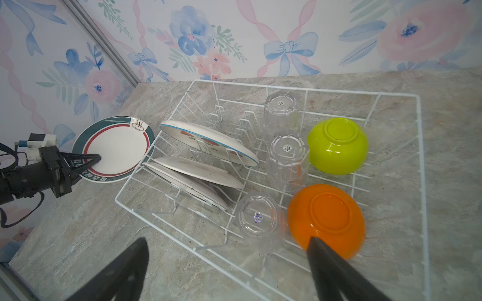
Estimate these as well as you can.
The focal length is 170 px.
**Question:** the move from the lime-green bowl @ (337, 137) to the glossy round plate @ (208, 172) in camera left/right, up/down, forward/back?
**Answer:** left: 22.3 centimetres, down: 5.5 centimetres, back: 3.0 centimetres

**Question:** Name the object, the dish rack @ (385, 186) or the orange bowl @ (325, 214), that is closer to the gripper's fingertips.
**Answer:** the orange bowl

